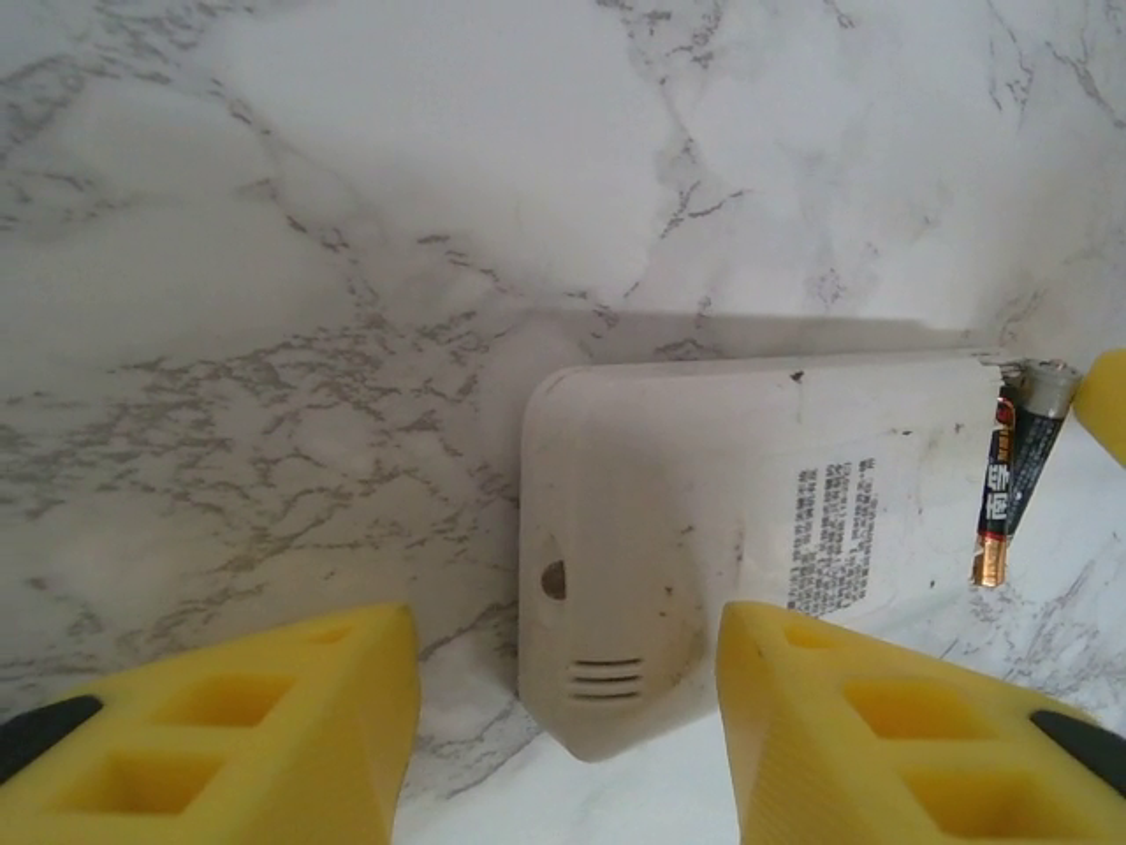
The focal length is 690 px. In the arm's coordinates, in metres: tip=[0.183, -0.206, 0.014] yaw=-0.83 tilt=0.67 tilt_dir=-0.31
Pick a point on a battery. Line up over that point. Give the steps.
Battery: at (991, 550)
Spot straight below the gripper: (567, 634)
Error right in the image: about 0.100 m
Error up in the image: about -0.006 m (as if seen from straight overhead; perspective puts the point's pixel above the landing spot)
Image right, in the arm's axes = (cos(yaw), sin(yaw)) = (cos(-0.83), sin(-0.83)) = (0.675, -0.738)
Image up, in the arm's axes = (-sin(yaw), cos(yaw)) = (0.738, 0.675)
Move = error right * image right + error up * image up = 0.100 * (0.675, -0.738) + (-0.006) * (0.738, 0.675) = (0.063, -0.078) m
Target = tip + move = (0.183, -0.206) + (0.063, -0.078) = (0.246, -0.284) m
Length of the move = sqrt(0.063^2 + (-0.078)^2) = 0.100 m
Lined up before moving (within 0.02 m)? 0.100 >= 0.02, so no
